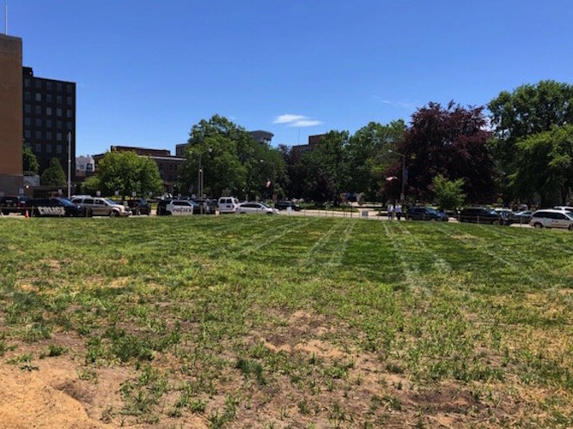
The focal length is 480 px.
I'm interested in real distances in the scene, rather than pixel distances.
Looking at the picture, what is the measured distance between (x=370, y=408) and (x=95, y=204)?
4223cm

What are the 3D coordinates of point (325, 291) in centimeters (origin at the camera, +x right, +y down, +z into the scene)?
(75, 151, 950)

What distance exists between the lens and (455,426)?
402cm

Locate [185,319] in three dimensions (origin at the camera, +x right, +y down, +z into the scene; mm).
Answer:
(-1460, 1528, 6992)

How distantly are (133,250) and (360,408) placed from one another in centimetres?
1210

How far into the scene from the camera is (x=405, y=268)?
13.0 metres

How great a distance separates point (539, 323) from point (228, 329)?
4588 millimetres

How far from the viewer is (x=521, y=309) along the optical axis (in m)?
8.19

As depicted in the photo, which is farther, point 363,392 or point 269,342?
point 269,342

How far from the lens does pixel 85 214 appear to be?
3961 cm

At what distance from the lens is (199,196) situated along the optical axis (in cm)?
7677

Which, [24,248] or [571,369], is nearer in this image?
[571,369]

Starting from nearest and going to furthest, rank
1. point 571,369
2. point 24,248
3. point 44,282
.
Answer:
point 571,369 < point 44,282 < point 24,248

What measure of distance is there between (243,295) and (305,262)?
16.9 feet

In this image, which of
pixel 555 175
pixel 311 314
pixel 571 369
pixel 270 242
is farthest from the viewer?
pixel 555 175

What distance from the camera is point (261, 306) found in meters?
7.97

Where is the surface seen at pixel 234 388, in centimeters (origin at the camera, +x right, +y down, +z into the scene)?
(-50, 167, 463)

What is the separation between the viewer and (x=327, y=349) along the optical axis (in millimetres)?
5880

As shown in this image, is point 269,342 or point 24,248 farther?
point 24,248

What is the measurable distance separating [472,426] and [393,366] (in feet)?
4.33

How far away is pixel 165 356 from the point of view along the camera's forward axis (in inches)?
213

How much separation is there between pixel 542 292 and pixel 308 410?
24.5 ft

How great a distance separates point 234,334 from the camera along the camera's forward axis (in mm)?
6326
